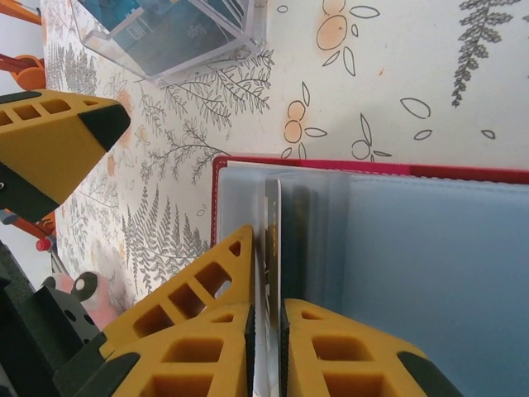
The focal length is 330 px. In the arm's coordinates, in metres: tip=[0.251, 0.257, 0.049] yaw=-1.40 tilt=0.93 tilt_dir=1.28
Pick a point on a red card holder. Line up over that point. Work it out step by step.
Red card holder: pixel (372, 168)
Spot straight below the gripper: (320, 296)
Gap right in the picture ≈ 0.010 m
Gap up in the picture ≈ 0.042 m
Picture right, in the arm's axes = (cos(yaw), sin(yaw)) = (cos(-1.40), sin(-1.40)) = (0.170, -0.985)
Picture up, in the arm's axes = (-sin(yaw), cos(yaw)) = (0.985, 0.170)
Move = gap right * picture right + gap up * picture up = 0.010 * (0.170, -0.985) + 0.042 * (0.985, 0.170) = (0.043, -0.003) m
New position = tip + move = (0.251, 0.257) + (0.043, -0.003) = (0.294, 0.254) m
Length of the move = sqrt(0.043^2 + (-0.003)^2) = 0.043 m
Lined up already (within 0.02 m)? 0.043 >= 0.02, so no
